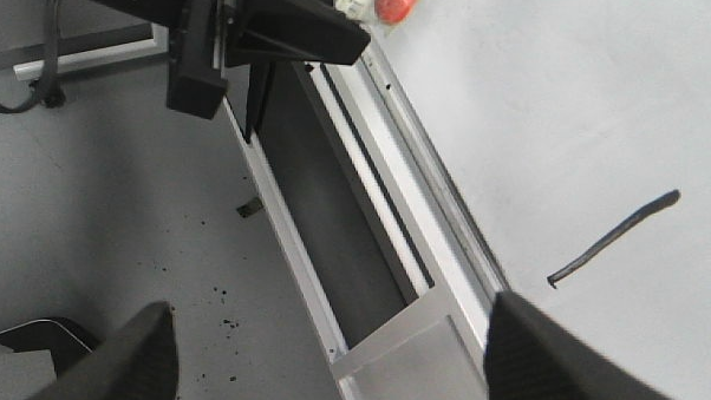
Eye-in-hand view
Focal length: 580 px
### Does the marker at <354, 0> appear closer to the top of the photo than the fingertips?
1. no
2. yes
2.

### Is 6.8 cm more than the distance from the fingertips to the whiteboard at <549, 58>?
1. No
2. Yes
1.

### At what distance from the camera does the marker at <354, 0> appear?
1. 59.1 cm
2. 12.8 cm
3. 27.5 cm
3.

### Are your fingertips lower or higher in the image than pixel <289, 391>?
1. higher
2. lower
1.

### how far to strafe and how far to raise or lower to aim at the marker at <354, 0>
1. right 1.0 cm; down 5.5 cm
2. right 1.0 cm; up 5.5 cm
2.

